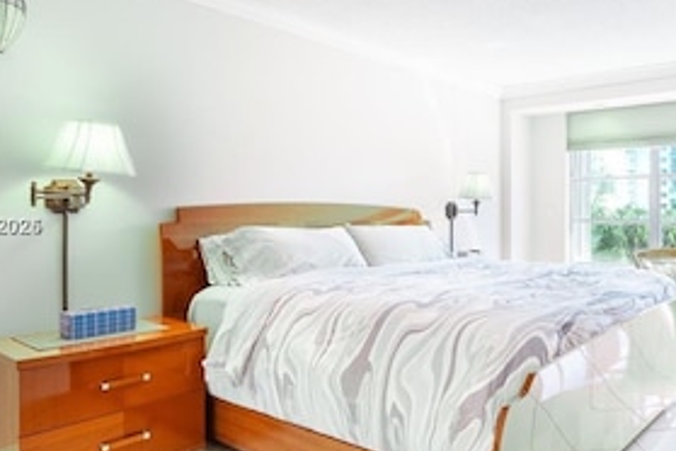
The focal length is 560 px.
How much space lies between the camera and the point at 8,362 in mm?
2403

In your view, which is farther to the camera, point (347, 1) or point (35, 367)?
point (347, 1)

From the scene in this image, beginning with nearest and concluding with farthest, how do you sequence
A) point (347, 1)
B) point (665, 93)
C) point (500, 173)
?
point (347, 1) < point (665, 93) < point (500, 173)

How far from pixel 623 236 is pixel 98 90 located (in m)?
4.44

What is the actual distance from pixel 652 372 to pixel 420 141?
2.80m

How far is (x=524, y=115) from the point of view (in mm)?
5513

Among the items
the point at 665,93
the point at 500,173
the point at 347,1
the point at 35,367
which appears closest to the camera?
the point at 35,367

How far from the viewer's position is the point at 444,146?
4890mm

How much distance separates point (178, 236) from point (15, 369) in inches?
42.4

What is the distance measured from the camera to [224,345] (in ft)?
8.87

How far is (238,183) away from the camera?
11.8 feet

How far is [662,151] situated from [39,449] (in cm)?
497

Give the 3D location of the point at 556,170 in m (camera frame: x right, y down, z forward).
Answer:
(2.30, -0.58, 5.44)

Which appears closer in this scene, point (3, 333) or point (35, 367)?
point (35, 367)

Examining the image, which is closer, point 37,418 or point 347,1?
point 37,418

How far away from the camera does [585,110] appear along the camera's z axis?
515cm

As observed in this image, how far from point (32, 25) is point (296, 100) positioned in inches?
54.5

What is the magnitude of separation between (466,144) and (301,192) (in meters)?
1.92

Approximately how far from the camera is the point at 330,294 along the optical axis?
7.80ft

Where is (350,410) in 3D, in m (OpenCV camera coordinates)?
(0.08, 0.65, 2.02)

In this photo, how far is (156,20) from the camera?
131 inches

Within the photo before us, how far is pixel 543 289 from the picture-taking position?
2277 mm

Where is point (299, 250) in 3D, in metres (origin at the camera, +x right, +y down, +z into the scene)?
(-0.14, 0.13, 3.15)
